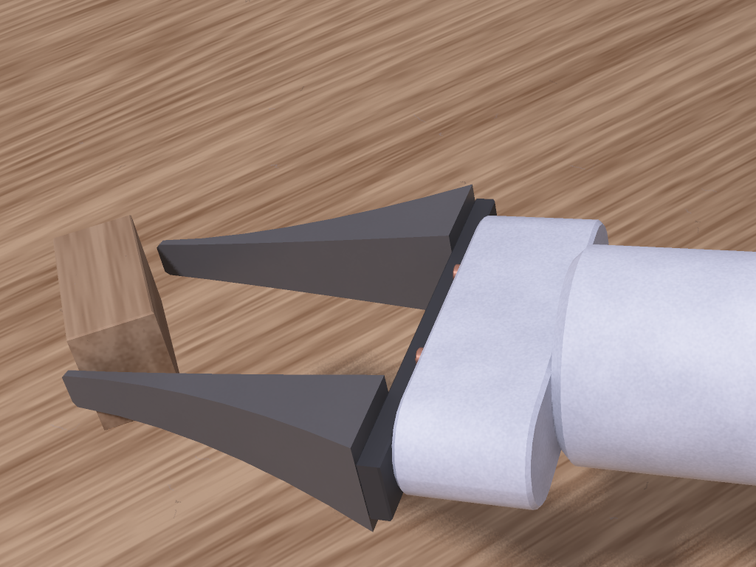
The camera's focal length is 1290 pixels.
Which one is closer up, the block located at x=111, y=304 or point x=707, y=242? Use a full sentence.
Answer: In this photo, of the block located at x=111, y=304 and point x=707, y=242, the one closer to the camera is the block located at x=111, y=304.
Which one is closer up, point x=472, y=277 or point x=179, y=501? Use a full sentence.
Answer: In this photo, of point x=472, y=277 and point x=179, y=501, the one closer to the camera is point x=472, y=277.
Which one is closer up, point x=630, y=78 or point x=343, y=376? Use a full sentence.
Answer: In this photo, of point x=630, y=78 and point x=343, y=376, the one closer to the camera is point x=343, y=376.
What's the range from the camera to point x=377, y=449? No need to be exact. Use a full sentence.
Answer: In this image, the depth of point x=377, y=449 is roughly 298 mm.
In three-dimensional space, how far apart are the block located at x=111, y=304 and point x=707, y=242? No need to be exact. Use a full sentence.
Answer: The block located at x=111, y=304 and point x=707, y=242 sit about 400 mm from each other.
